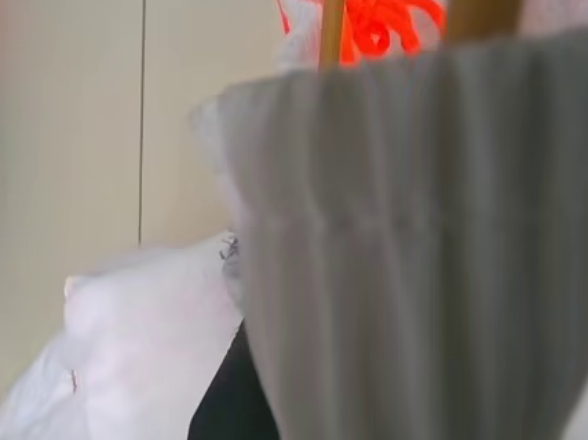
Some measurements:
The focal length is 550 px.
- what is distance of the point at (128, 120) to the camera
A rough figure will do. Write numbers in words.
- thirty-one centimetres
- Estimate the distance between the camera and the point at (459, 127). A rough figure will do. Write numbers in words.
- seven centimetres
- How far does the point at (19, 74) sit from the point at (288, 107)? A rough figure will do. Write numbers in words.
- thirty-eight centimetres
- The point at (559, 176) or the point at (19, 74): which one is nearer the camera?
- the point at (559, 176)
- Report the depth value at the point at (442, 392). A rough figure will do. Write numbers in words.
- seven centimetres
